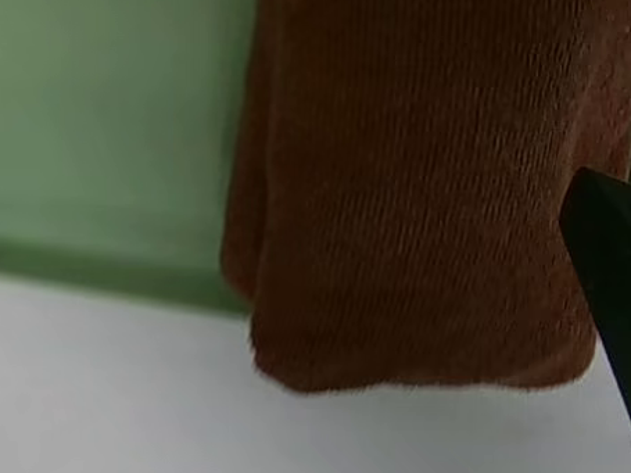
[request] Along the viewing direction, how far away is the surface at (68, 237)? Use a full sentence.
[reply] The estimated depth of the surface at (68, 237) from the camera is 24.9 cm.
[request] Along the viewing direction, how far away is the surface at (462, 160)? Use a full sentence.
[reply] The estimated depth of the surface at (462, 160) from the camera is 18.6 cm.
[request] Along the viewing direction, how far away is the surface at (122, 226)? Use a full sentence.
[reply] The estimated depth of the surface at (122, 226) from the camera is 24.6 cm.
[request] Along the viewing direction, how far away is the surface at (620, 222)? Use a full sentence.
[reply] The estimated depth of the surface at (620, 222) from the camera is 12.1 cm.
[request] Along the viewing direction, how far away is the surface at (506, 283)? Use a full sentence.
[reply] The estimated depth of the surface at (506, 283) from the camera is 19.8 cm.
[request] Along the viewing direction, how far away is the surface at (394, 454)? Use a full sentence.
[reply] The estimated depth of the surface at (394, 454) from the camera is 26.9 cm.
